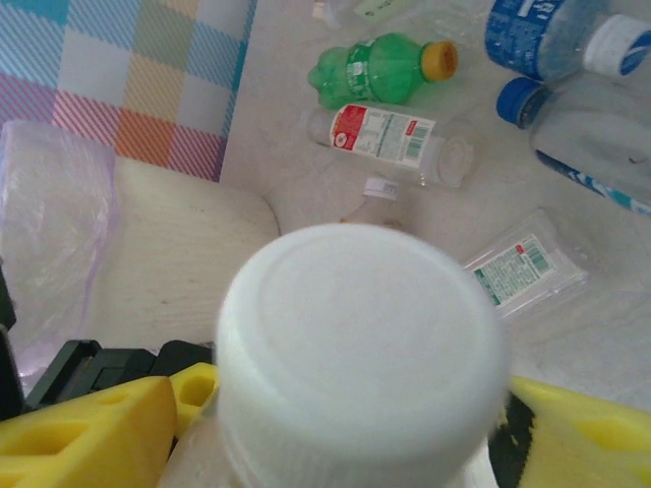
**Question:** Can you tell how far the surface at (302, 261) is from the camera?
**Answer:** Approximately 78 millimeters

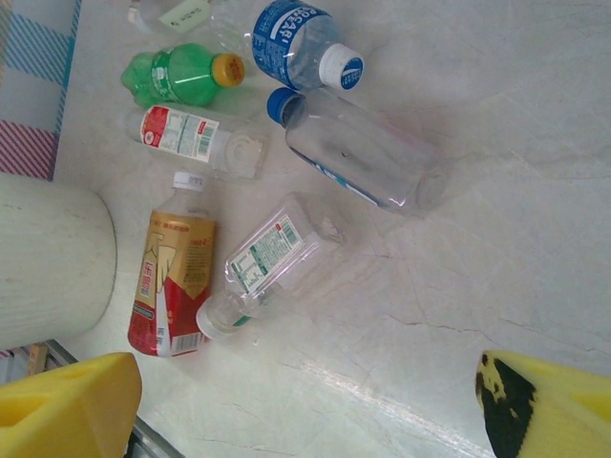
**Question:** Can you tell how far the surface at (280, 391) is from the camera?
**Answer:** Approximately 347 millimeters

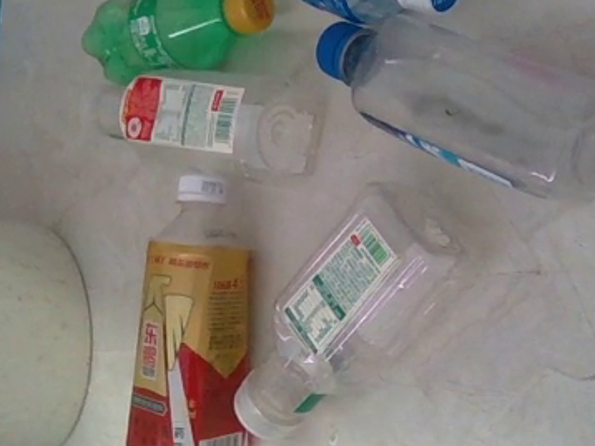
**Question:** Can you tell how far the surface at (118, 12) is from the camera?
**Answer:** Approximately 455 millimeters

